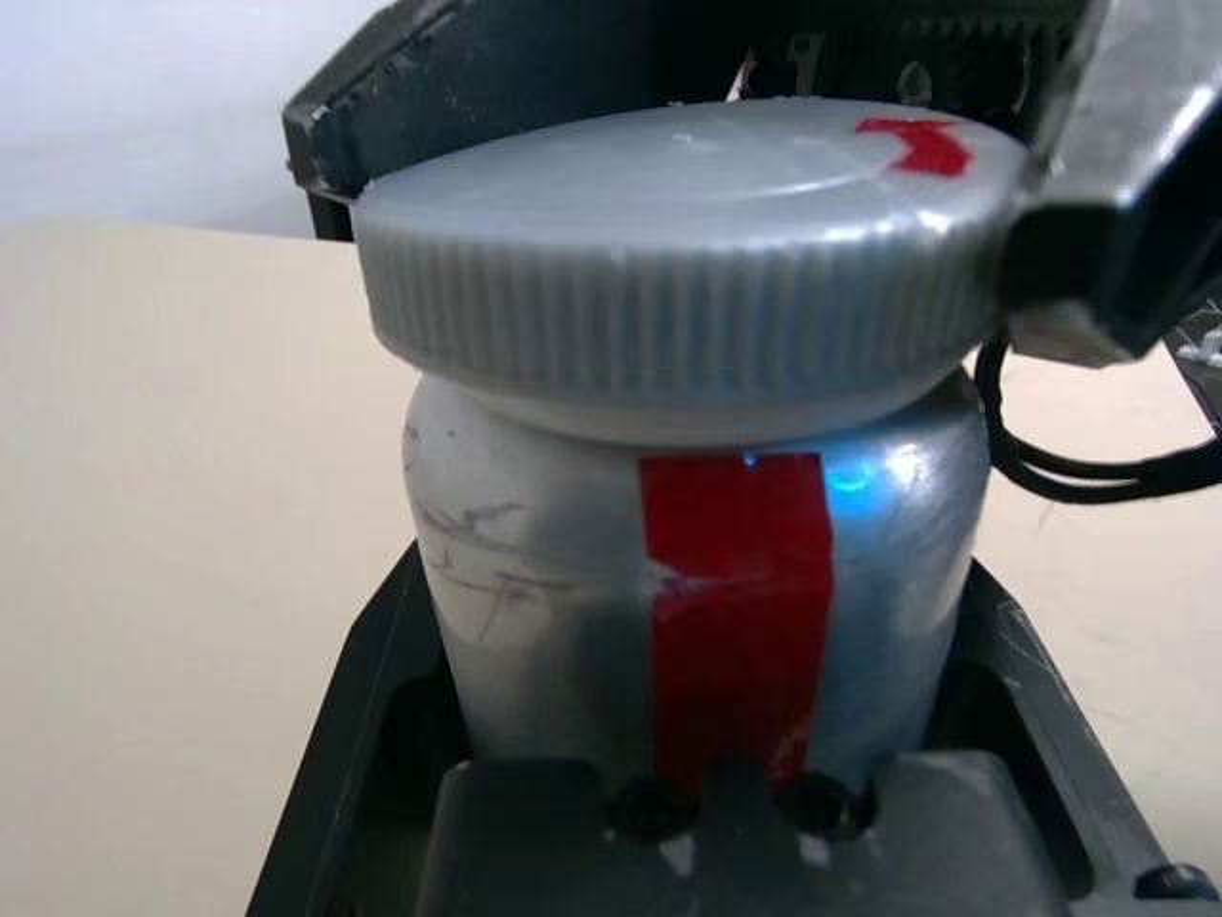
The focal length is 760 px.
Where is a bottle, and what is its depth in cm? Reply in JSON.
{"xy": [690, 323], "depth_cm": 5.2}
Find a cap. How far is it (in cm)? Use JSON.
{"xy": [690, 266], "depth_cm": 5.0}
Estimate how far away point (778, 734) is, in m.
0.066
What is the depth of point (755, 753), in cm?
6.7
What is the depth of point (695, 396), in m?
0.055
